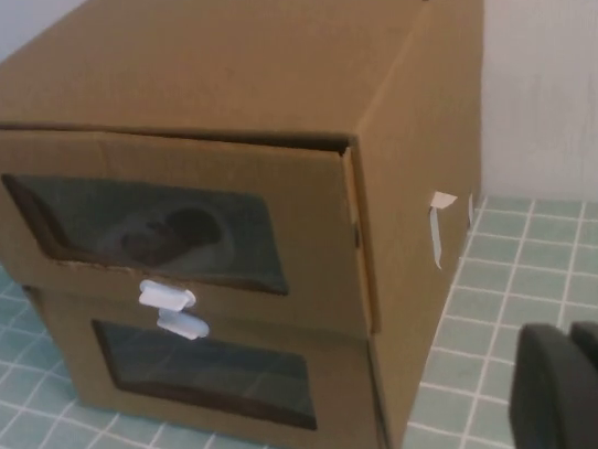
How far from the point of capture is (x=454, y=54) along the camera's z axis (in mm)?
521

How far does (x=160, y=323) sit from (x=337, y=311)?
0.502ft

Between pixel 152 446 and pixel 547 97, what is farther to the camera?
pixel 547 97

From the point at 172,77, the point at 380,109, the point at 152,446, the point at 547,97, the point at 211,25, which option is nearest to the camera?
the point at 380,109

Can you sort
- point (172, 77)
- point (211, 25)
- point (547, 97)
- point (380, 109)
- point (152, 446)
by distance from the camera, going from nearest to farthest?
point (380, 109), point (172, 77), point (211, 25), point (152, 446), point (547, 97)

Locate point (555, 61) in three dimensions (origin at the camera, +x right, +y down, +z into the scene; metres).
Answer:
(0.237, -0.151, 0.624)

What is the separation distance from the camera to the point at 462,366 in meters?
0.569

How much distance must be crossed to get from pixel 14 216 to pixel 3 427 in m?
0.260

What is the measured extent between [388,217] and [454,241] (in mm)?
252

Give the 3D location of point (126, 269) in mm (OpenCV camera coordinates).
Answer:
(-118, 31, 456)

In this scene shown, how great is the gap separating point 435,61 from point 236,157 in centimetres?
18.9

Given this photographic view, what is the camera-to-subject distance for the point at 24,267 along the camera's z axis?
0.494 m

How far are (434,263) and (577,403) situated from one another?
1.601ft

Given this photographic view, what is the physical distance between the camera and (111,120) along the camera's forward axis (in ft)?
1.277

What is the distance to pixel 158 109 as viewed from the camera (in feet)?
1.288

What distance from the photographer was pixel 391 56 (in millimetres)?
398

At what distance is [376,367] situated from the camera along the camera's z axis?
429 mm

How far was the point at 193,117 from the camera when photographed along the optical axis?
0.378 metres

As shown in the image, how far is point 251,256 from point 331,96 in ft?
0.348

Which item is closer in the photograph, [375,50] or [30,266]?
[375,50]

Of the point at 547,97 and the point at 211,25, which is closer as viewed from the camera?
the point at 211,25

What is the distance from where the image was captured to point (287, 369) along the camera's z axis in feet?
1.541

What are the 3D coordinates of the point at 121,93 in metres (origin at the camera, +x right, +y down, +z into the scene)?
(-0.109, -0.081, 0.417)
